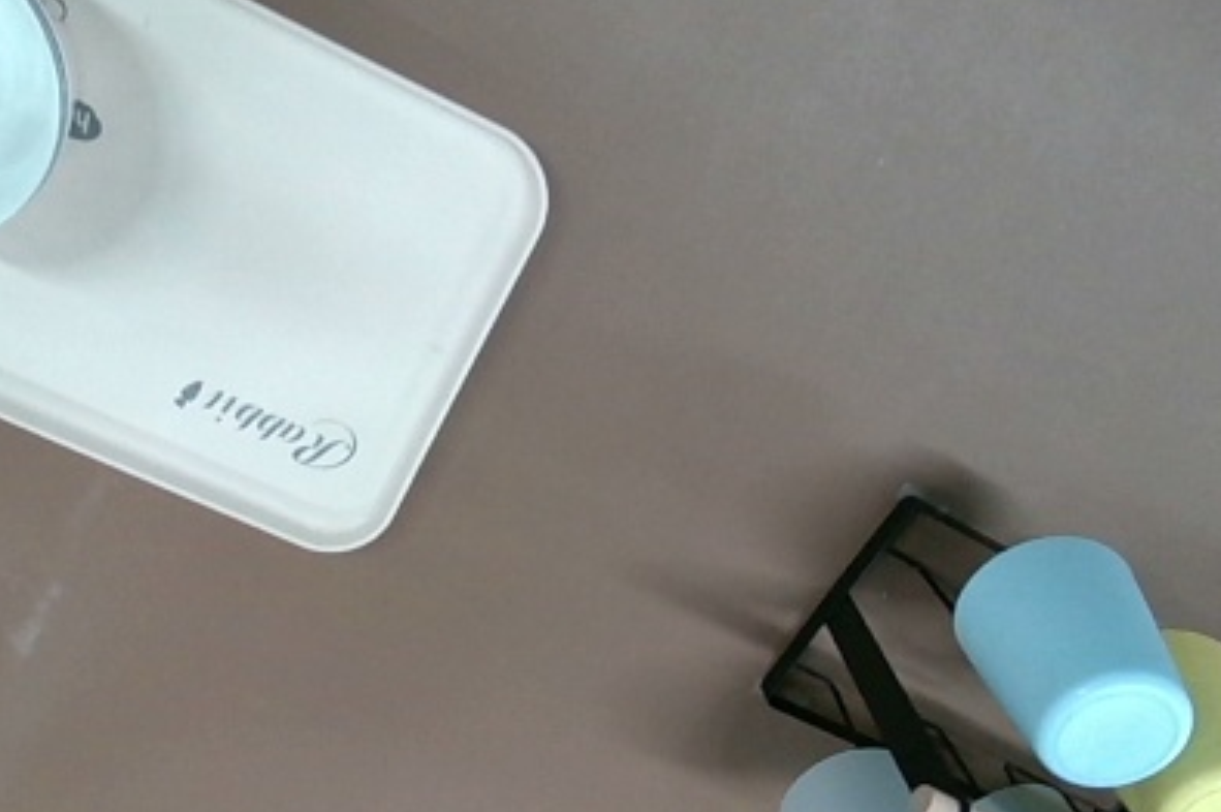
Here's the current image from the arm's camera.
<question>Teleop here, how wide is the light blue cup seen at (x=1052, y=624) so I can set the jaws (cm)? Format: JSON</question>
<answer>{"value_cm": 6.3}</answer>
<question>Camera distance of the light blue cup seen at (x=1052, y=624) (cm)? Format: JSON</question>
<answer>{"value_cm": 46.5}</answer>
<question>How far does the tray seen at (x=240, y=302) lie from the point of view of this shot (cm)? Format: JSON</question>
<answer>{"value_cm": 54.4}</answer>
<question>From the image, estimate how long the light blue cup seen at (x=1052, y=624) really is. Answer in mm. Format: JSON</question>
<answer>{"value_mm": 102}</answer>
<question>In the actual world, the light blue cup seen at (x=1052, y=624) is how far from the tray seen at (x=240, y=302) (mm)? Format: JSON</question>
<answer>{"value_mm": 366}</answer>
